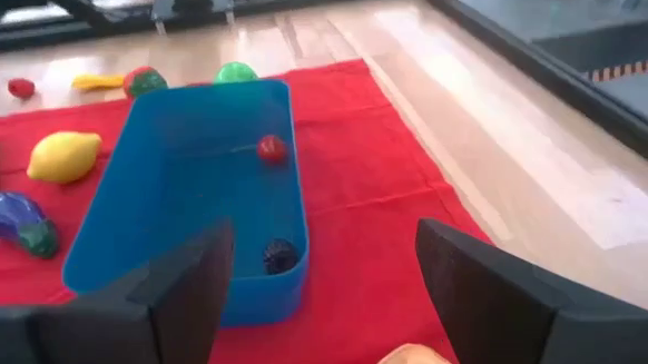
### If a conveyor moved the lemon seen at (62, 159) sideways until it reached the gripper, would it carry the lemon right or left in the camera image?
right

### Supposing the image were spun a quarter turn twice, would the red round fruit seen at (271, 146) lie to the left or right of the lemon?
left

